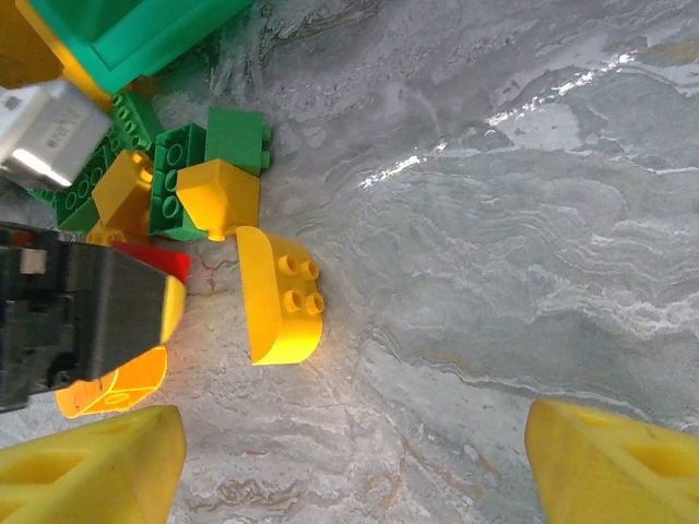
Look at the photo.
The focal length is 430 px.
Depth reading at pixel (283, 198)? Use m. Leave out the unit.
0.230
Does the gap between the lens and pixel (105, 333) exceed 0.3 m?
No.
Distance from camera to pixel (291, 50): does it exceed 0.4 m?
No.
